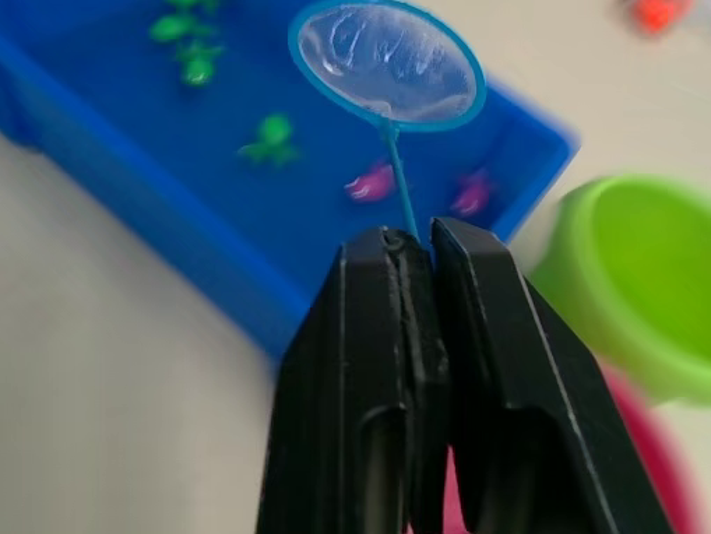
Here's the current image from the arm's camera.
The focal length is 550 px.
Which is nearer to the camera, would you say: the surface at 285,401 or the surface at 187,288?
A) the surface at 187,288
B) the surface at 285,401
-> B) the surface at 285,401
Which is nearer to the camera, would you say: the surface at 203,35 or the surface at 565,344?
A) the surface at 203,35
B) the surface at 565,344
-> B) the surface at 565,344
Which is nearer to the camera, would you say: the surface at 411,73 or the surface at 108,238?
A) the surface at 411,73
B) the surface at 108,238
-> A) the surface at 411,73
